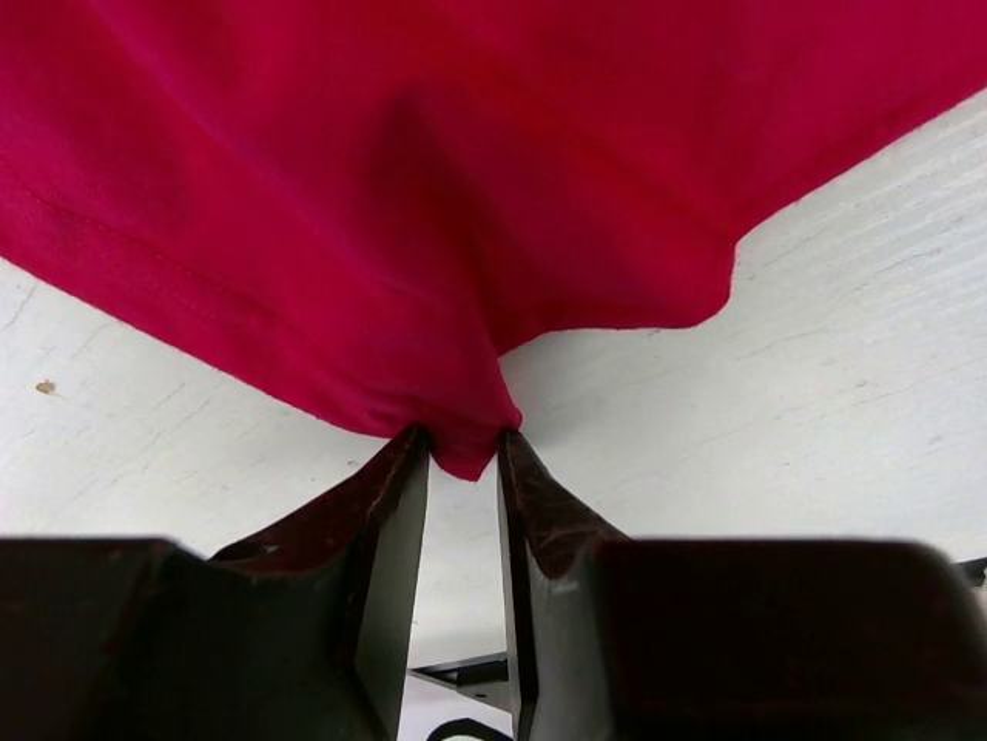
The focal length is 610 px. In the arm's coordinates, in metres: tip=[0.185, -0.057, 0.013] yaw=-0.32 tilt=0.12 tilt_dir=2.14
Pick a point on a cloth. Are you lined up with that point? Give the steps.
Cloth: pixel (344, 199)
Going straight down, the gripper lands at: (460, 444)
Error right in the picture ≈ -0.013 m
Error up in the picture ≈ 0.072 m
Picture right, in the arm's axes = (cos(yaw), sin(yaw)) = (cos(-0.32), sin(-0.32)) = (0.949, -0.315)
Picture up, in the arm's axes = (-sin(yaw), cos(yaw)) = (0.315, 0.949)
Move = error right × picture right + error up × picture up = -0.013 × (0.949, -0.315) + 0.072 × (0.315, 0.949) = (0.010, 0.072) m
Target = tip + move = (0.185, -0.057) + (0.010, 0.072) = (0.195, 0.015) m
Distance to move = √(0.010² + 0.072²) = 0.073 m
Lined up (within 0.02 m)? 0.073 ≥ 0.02, so no
